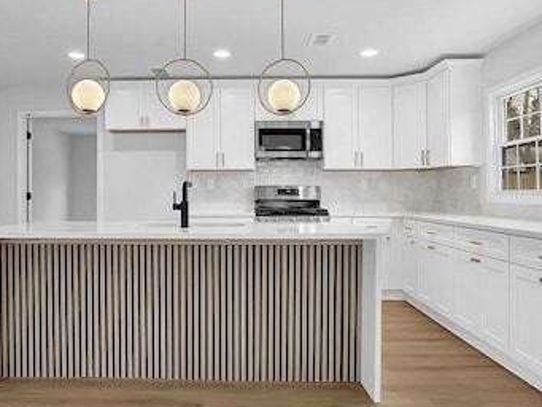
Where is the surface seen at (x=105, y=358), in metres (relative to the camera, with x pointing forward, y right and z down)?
(3.09, -1.02, 0.95)

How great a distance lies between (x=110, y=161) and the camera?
5.97 metres

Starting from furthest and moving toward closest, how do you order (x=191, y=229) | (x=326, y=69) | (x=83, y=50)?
(x=326, y=69), (x=83, y=50), (x=191, y=229)

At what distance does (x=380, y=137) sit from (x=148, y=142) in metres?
2.69

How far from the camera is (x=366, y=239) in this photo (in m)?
2.82

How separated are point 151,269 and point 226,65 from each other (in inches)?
110

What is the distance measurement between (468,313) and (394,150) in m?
2.28

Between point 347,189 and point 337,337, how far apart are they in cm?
306

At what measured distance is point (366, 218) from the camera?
5374mm

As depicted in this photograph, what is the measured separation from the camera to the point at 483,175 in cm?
488

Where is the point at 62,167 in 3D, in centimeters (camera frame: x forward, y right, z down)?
(836, -353, -61)

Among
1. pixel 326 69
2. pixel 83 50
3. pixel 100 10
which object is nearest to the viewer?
pixel 100 10

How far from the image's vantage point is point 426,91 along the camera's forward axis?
17.6 ft

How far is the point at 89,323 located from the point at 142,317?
33 cm

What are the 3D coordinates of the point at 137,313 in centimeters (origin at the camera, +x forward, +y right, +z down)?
(308, -82, 68)

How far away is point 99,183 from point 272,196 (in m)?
2.08

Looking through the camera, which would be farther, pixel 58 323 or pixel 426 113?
pixel 426 113

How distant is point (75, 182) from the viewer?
8.96m

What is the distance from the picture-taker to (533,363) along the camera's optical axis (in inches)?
119

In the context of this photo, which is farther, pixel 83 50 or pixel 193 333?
pixel 83 50

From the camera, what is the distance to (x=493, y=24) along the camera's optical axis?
402 centimetres

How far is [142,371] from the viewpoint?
310 cm

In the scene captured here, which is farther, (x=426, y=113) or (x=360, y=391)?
(x=426, y=113)
